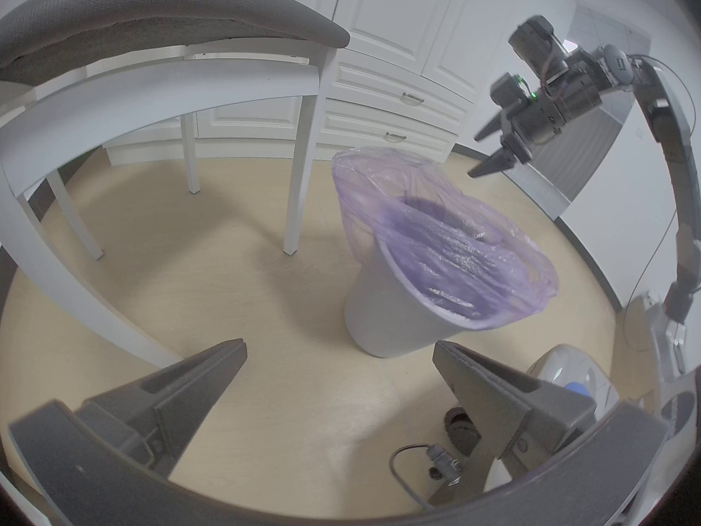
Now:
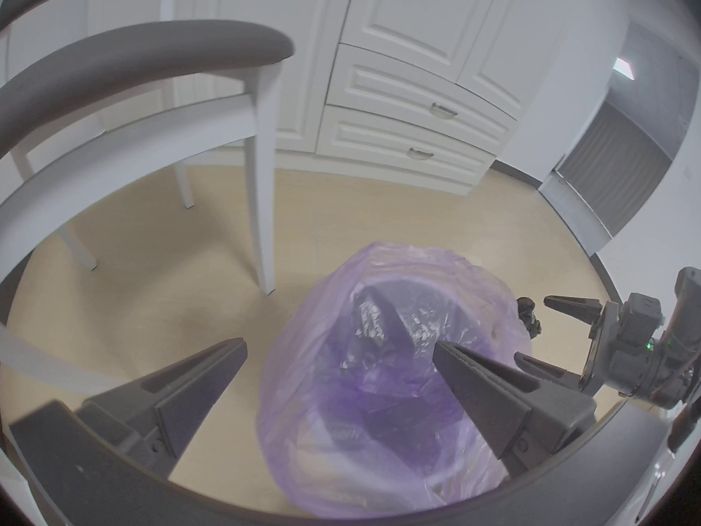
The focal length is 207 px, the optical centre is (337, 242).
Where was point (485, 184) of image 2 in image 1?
[450, 164]
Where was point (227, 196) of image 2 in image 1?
[231, 181]
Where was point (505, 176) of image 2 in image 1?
[466, 157]
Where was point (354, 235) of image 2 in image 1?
hidden
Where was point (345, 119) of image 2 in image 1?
[332, 109]
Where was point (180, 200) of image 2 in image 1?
[184, 188]
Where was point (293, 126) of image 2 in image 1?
[286, 116]
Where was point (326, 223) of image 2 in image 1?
[325, 197]
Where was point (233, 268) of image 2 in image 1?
[253, 237]
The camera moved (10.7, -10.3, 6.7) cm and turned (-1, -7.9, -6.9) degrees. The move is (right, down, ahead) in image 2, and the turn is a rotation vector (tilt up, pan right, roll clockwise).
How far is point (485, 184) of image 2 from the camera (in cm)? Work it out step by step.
Same point in image 1: (450, 164)
Lens distortion: too large to triangulate
Depth by eye ~ 116.8 cm
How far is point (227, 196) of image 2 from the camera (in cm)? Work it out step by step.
Same point in image 1: (231, 181)
Lens distortion: too large to triangulate
Depth by eye ~ 59.1 cm
